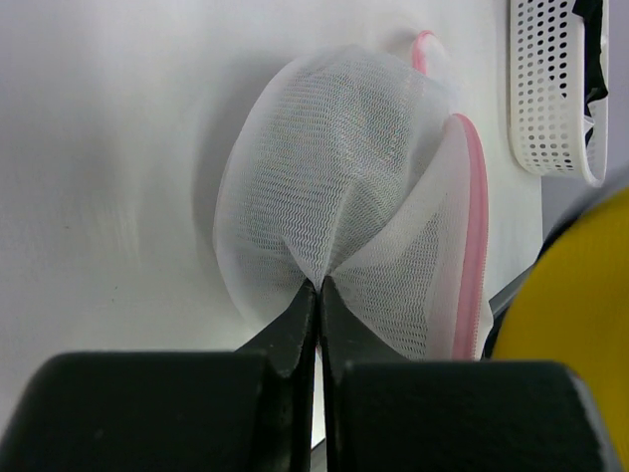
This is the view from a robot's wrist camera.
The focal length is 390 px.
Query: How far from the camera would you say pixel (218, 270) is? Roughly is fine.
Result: Approx. 19cm.
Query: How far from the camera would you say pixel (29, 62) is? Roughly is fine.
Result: Approx. 13cm.
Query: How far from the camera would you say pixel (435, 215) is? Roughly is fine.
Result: Approx. 13cm.
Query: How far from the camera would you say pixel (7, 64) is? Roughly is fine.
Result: Approx. 13cm.
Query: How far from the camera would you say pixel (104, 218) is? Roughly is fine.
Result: Approx. 15cm.
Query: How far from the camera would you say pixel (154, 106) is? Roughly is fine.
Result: Approx. 16cm.
